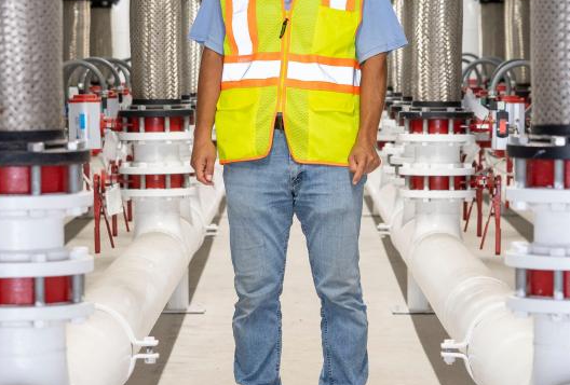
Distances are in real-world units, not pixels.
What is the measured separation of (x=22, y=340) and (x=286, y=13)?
1274mm

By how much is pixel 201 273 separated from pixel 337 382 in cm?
445

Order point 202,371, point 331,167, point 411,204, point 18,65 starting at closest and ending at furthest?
1. point 18,65
2. point 331,167
3. point 202,371
4. point 411,204

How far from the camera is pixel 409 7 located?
308 inches

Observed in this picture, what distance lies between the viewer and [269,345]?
4238mm

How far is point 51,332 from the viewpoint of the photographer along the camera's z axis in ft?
10.6

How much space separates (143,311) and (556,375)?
188 cm

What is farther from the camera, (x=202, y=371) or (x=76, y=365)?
(x=202, y=371)

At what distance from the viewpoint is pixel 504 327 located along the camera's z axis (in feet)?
13.0

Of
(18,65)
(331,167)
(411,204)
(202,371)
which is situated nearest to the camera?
(18,65)

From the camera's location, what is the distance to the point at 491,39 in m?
13.1

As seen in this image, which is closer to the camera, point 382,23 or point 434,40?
point 382,23

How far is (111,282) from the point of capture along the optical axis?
16.2ft

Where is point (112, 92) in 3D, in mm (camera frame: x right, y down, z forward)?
(-1115, -650, 10040)

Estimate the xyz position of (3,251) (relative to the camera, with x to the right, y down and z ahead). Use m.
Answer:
(-0.57, 0.12, 3.17)

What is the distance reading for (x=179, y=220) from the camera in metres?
7.20

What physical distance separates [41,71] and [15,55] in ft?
0.23

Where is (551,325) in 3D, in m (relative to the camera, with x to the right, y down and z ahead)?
(0.55, 0.27, 3.23)

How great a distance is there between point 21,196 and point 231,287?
4.93 m

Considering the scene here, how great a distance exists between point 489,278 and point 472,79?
248 inches

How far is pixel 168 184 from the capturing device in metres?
7.16

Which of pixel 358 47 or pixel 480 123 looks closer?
pixel 358 47

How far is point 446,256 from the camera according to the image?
5.84 m
